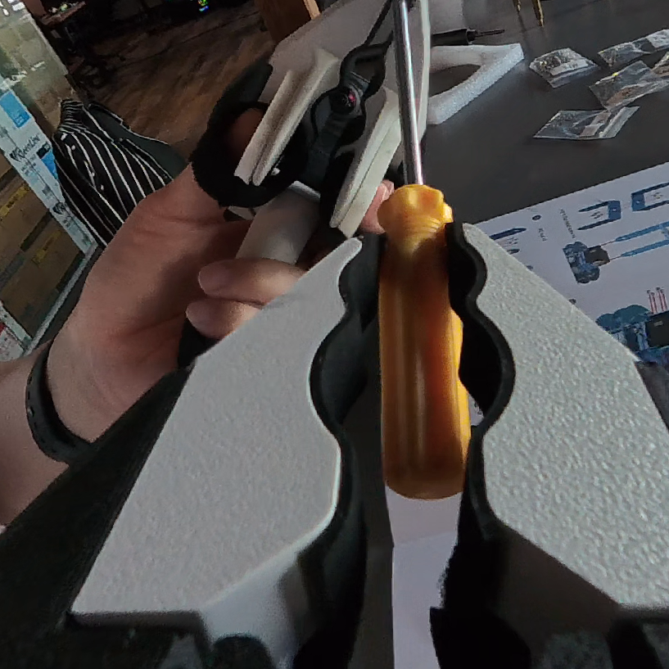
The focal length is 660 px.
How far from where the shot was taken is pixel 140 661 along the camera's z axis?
6.5 cm

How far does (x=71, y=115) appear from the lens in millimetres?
2075

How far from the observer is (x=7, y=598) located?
72 millimetres

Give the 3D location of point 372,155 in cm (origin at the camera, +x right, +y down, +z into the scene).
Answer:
(1.5, -6.1, 21.6)

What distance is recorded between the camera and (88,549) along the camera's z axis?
0.075 m

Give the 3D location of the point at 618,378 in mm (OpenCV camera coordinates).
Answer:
(40, 6, 88)

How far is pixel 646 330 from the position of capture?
0.846ft

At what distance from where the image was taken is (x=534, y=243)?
0.354 meters

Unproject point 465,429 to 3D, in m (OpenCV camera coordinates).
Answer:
(0.026, 0.018, 0.127)

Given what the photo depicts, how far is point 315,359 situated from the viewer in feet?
0.318

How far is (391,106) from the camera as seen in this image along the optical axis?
218 mm

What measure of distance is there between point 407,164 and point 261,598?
14.3 centimetres

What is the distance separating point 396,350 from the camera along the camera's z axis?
13.2 centimetres
